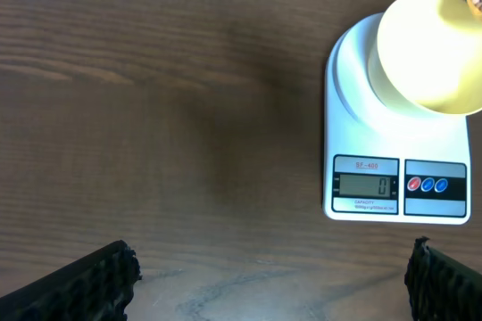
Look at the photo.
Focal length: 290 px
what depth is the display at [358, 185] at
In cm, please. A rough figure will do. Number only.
28
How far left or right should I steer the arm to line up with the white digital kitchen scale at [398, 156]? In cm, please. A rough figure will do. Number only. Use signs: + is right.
+12
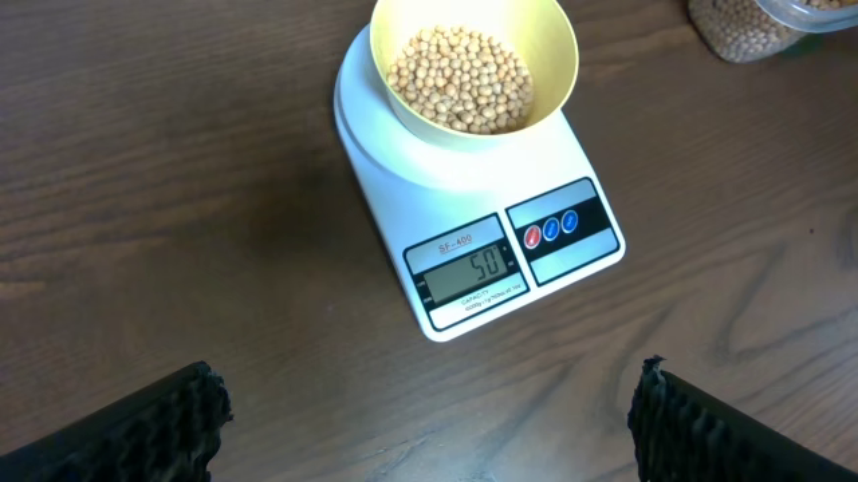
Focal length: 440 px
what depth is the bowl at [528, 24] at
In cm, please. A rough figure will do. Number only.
27
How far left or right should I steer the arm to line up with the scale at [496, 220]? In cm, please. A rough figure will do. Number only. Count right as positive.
+4
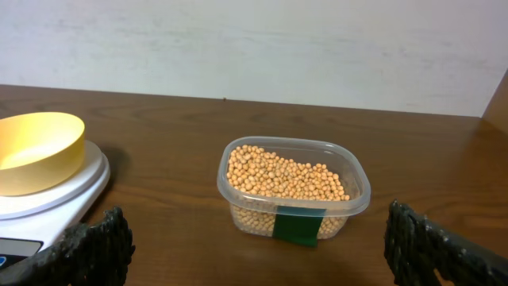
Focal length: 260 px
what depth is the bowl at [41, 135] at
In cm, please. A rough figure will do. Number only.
32
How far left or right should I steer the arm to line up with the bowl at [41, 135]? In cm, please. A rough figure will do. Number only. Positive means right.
-27
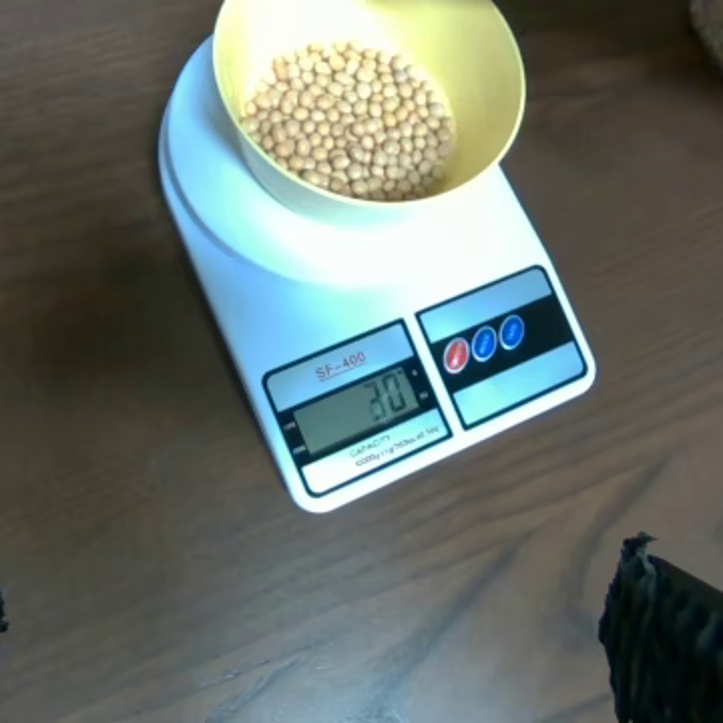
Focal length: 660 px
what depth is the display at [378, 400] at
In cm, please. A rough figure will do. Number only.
28
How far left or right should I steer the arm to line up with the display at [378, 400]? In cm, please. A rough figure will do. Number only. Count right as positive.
+3
